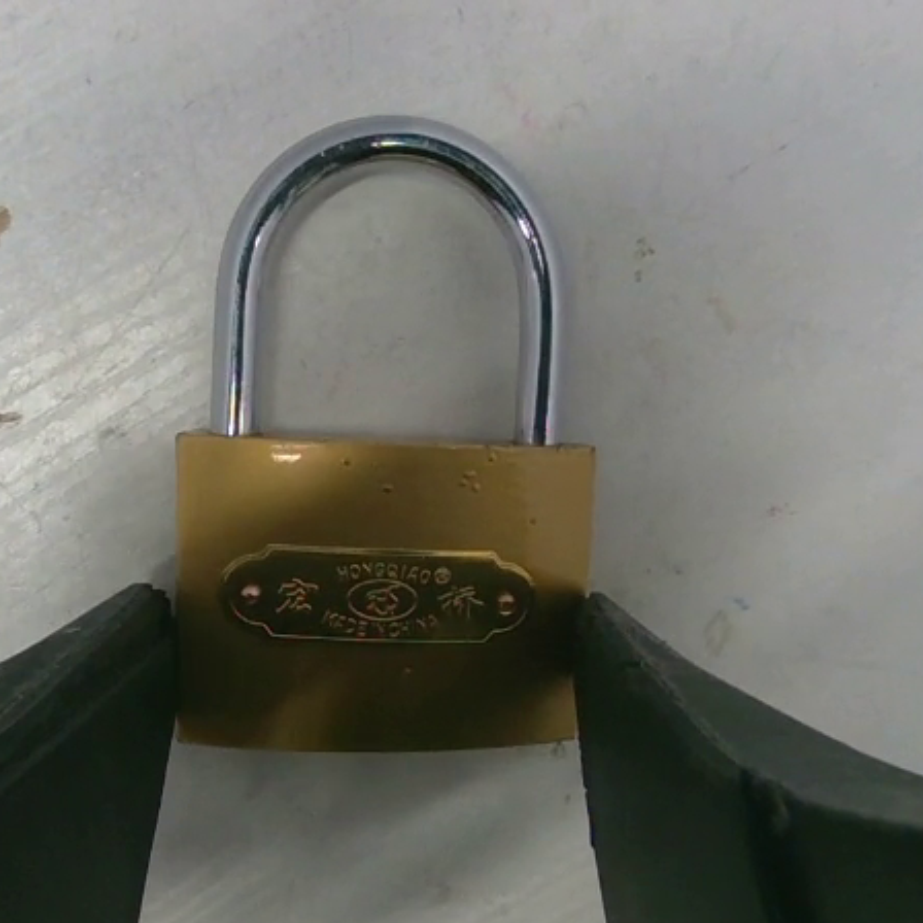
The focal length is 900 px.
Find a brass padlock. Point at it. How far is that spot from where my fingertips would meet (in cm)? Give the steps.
Where the fingertips would meet: pixel (370, 606), depth ≈ 14.9 cm
Brass padlock: pixel (384, 557), depth ≈ 13.7 cm
Ahead = object depth - fingertip depth = 13.7 - 14.9 = -1.2 cm
Right of the fingertips ≈ 0.3 cm
Down from the fingertips ≈ -0.9 cm
Distance = √(ahead² + right² + down²) = √((-1.2)² + 0.3² + (-0.9)²) = 1.5 cm
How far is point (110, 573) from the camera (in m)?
0.149
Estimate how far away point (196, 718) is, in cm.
14.0
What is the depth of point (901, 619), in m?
0.168
